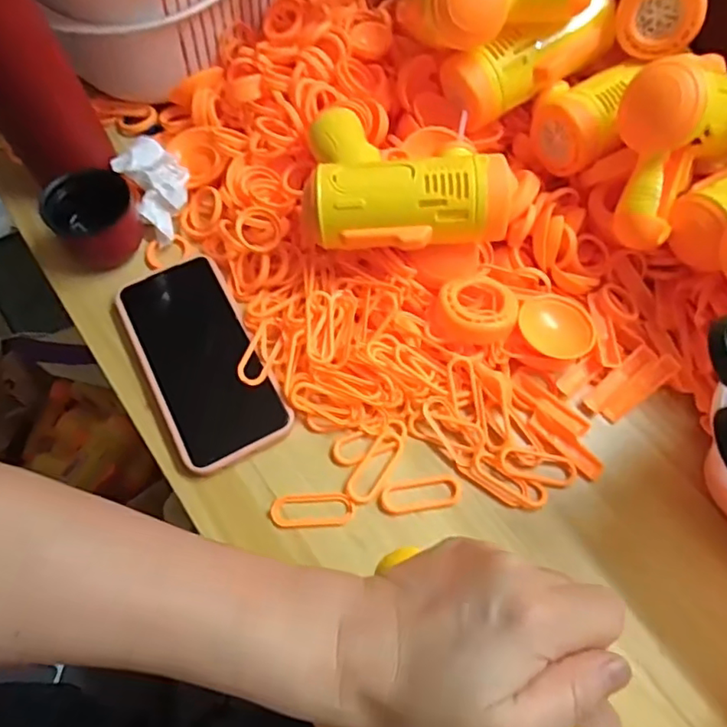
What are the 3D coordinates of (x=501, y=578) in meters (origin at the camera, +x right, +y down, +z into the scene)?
(0.054, 0.084, 0.221)

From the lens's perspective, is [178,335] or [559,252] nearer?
[559,252]

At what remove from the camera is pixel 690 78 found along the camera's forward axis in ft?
1.169

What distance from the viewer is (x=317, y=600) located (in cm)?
22.9

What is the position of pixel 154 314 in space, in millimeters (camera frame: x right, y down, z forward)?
(-244, -58, 670)

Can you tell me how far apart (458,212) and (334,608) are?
0.257 metres

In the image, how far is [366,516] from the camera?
14.83 inches

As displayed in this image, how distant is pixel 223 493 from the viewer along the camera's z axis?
0.381m

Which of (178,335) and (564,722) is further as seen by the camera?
(178,335)

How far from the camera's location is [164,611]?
208 millimetres

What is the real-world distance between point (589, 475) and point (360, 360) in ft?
0.574

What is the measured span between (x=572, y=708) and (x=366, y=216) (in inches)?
11.42

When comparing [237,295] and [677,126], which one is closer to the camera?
[677,126]

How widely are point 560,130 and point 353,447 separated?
286 mm

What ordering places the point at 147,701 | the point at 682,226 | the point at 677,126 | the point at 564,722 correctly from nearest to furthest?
the point at 564,722 < the point at 677,126 < the point at 682,226 < the point at 147,701

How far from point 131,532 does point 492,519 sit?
24.3 cm

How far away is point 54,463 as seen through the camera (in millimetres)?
746

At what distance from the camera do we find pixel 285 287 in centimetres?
43.7

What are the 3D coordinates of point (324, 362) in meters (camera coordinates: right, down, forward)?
(-0.027, -0.001, 0.397)

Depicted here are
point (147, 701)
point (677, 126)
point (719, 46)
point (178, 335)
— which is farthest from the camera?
point (178, 335)

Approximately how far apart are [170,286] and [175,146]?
0.716 ft

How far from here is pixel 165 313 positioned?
679mm

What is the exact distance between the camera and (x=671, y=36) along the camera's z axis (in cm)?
41.5
